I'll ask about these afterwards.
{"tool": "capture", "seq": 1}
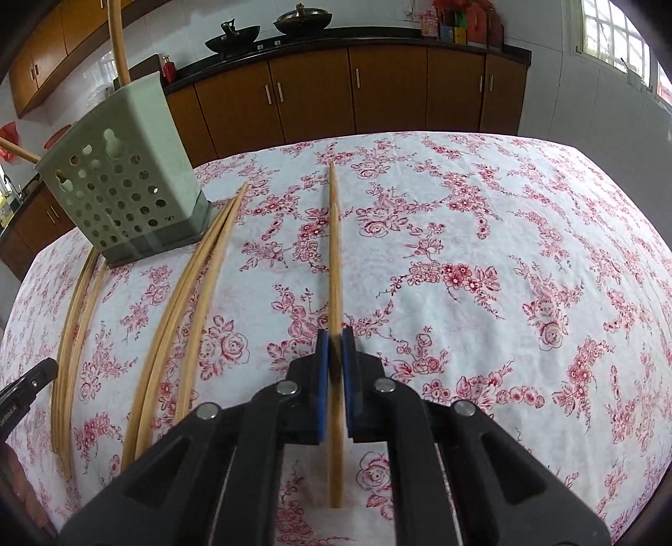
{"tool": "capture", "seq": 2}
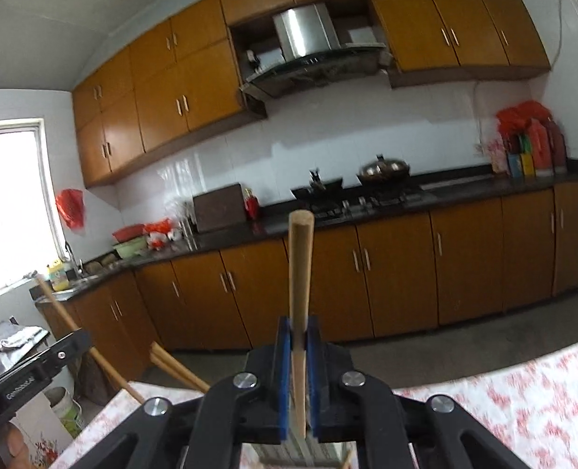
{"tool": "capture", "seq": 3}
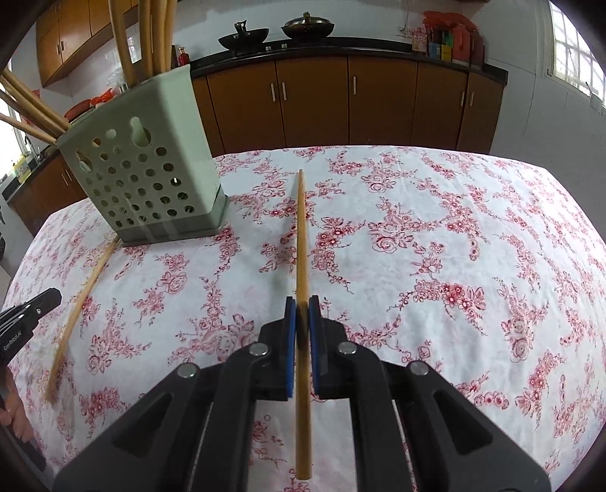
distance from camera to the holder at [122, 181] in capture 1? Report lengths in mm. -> around 132 mm
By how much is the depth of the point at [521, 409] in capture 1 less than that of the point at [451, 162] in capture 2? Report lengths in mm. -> 1571 mm
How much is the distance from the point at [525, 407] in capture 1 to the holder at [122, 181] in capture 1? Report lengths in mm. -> around 290 mm
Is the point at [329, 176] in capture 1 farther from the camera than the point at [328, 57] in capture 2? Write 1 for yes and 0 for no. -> 0
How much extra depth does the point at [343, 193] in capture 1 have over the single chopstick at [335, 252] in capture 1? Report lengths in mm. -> around 44 mm
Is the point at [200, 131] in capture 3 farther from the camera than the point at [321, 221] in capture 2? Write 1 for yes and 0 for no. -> 0
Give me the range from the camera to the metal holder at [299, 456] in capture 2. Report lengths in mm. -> around 308 mm
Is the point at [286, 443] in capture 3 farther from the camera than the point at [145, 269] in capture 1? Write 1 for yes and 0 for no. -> 0
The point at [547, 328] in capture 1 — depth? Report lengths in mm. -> around 114 mm
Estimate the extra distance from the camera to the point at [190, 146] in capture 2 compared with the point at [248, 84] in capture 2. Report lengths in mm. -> around 624 mm
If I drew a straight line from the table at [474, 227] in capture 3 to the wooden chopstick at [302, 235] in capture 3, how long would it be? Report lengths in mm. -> around 165 mm
